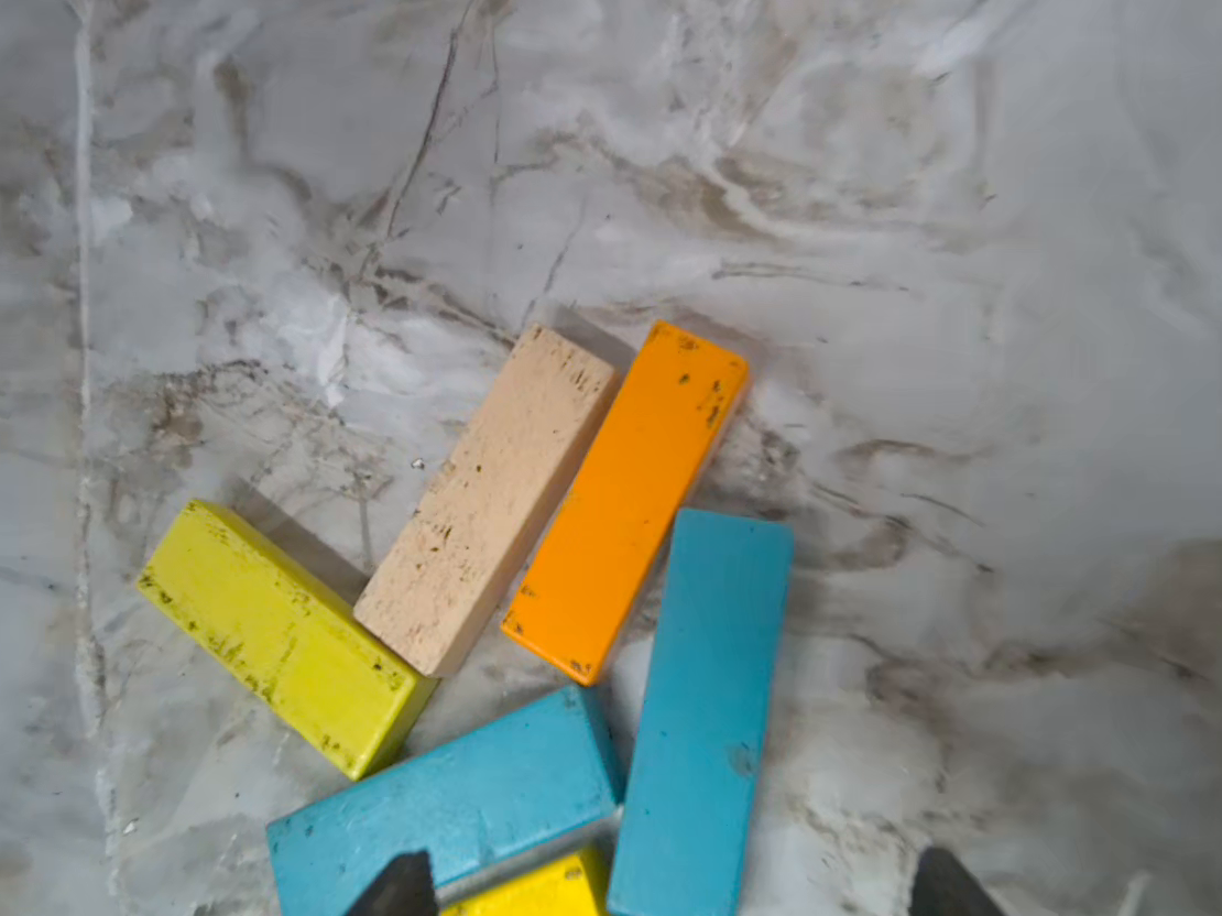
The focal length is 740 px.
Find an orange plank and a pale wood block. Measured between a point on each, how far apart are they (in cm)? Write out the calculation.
Orange plank: pixel (574, 601), depth ≈ 18.8 cm
Pale wood block: pixel (427, 601), depth ≈ 19.4 cm
Gap in the image plane ≈ 3.9 cm
Depth gap = 19.4 − 18.8 = 0.6 cm
Total distance = √(gap in the image plane² + depth gap²) = √(3.9² + 0.6²) = 3.9 cm
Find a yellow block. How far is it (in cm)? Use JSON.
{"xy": [273, 624], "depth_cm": 20.1}
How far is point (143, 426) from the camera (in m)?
0.240
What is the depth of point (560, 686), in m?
0.198
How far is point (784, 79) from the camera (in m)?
0.221
